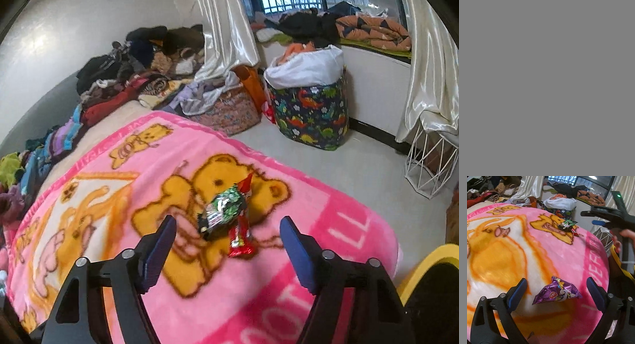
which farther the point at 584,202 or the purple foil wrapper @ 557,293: point at 584,202
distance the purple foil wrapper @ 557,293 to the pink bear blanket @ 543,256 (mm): 81
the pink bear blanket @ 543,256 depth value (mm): 160
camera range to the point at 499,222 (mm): 219
